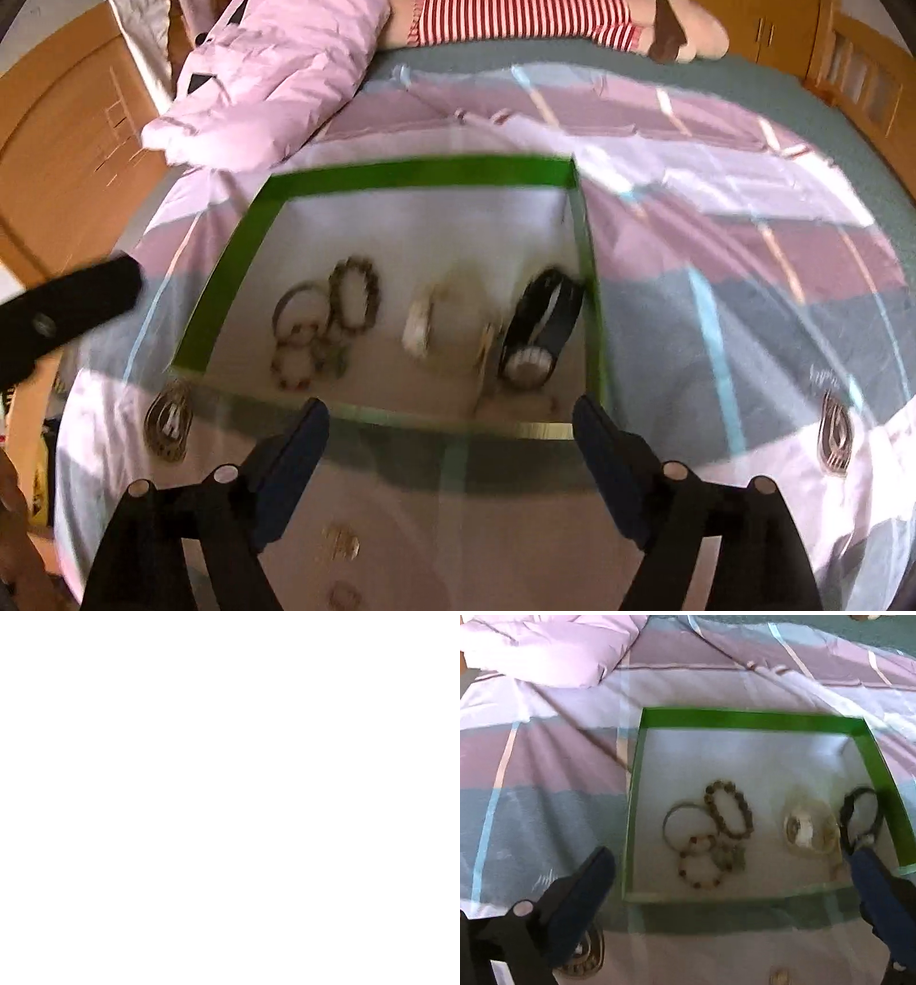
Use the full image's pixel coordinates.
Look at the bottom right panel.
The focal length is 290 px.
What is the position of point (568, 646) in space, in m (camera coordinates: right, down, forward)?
(-0.195, -0.228, 0.380)

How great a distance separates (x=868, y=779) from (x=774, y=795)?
0.403 feet

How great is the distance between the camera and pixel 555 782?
1.109 feet

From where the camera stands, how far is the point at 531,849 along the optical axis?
0.968ft

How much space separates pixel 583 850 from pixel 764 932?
0.202m

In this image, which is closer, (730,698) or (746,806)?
(746,806)

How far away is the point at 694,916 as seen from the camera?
0.267 m

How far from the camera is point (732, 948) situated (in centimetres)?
25.0

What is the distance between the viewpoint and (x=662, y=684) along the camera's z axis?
0.444m

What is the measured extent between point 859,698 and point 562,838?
525 mm

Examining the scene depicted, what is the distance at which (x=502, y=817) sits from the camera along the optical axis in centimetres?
31.5

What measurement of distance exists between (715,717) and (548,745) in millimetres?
229

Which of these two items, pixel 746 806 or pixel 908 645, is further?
pixel 908 645

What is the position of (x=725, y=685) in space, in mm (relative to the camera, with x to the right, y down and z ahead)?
(59, -187, 447)

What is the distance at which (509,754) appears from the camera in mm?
365

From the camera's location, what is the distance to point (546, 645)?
1.205 feet
